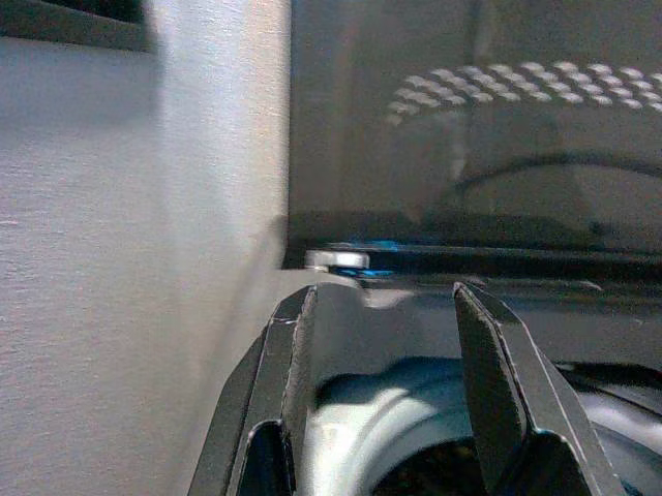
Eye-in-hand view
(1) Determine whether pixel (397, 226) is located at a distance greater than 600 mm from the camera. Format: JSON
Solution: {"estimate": false}
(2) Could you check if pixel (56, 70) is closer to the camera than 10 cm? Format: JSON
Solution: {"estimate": false}
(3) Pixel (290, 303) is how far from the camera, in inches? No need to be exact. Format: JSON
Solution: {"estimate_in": 4}
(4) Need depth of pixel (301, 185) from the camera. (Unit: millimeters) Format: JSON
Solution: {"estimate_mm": 324}
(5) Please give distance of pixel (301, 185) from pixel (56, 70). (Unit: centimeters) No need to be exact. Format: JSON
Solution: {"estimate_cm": 18}
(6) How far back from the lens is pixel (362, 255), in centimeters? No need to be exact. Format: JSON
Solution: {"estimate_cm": 33}
